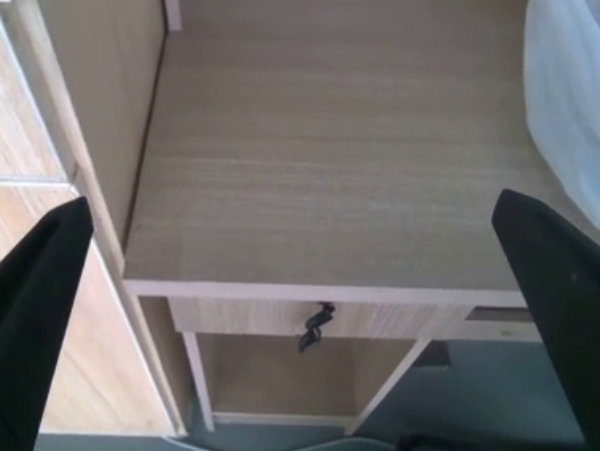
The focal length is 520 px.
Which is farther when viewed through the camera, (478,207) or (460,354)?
(460,354)

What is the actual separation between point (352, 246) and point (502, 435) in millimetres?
856

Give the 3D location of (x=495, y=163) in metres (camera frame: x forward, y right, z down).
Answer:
(0.542, 0.191, -0.060)

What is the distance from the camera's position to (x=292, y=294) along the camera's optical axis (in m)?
0.446

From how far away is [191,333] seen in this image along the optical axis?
0.611 meters

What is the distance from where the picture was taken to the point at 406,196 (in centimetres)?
50.5

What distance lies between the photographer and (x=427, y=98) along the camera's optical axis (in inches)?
23.07

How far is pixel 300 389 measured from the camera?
0.992m

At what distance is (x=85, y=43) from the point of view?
0.322m

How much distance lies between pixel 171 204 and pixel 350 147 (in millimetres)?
188

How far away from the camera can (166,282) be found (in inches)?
16.88

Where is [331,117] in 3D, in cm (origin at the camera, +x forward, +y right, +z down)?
(55.5, 3.2, -11.2)

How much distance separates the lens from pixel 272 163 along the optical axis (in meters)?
0.511

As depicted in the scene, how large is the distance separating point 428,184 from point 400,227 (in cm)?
6.2

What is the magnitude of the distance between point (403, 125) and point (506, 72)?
0.160 meters

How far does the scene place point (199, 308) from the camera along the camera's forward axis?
1.644 feet

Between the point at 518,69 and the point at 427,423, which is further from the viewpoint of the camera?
the point at 427,423

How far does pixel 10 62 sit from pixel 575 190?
1.473 ft

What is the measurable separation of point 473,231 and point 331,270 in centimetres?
13.8

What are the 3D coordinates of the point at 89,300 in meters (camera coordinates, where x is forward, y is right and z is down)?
(0.473, -0.197, 0.071)

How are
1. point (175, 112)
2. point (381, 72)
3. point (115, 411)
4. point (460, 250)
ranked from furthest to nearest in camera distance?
point (115, 411)
point (381, 72)
point (175, 112)
point (460, 250)

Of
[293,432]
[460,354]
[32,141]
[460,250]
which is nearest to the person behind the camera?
[32,141]

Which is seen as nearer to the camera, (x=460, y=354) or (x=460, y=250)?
(x=460, y=250)
